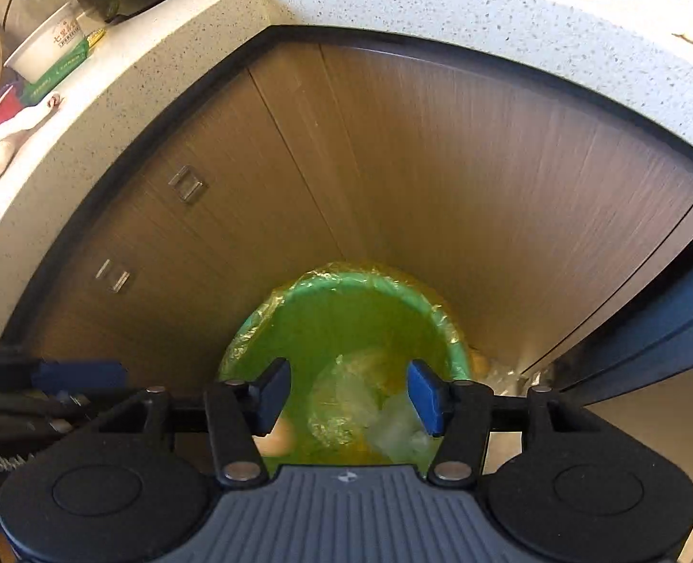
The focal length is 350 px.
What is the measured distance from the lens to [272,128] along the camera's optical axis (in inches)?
13.90

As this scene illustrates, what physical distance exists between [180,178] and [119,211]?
0.067 metres

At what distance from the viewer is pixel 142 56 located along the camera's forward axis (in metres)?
0.191

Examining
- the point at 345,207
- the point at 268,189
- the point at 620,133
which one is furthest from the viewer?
the point at 345,207

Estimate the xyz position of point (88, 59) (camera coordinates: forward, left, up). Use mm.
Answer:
(296, 328, 285)

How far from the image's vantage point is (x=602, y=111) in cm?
16.7

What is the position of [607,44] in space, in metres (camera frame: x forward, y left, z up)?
(0.119, -0.139, 0.127)

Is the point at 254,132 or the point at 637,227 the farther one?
the point at 254,132

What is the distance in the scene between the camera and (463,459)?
60mm

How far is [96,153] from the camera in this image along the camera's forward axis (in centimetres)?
19.9

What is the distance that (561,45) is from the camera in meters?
0.141

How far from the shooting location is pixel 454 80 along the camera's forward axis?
0.232m

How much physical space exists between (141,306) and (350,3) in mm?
339

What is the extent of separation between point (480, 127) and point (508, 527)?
28.4 centimetres

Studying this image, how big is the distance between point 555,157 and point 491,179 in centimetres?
7.7

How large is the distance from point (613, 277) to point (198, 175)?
418 millimetres

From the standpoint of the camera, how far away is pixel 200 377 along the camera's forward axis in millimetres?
460

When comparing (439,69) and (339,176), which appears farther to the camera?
(339,176)

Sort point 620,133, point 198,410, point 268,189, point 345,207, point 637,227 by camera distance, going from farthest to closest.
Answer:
point 345,207, point 268,189, point 637,227, point 620,133, point 198,410

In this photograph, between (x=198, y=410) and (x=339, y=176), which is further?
(x=339, y=176)

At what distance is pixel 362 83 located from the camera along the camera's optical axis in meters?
0.296

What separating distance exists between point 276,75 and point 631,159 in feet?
1.062

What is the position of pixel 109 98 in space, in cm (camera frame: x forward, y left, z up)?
(18.7, 16.8, 13.1)
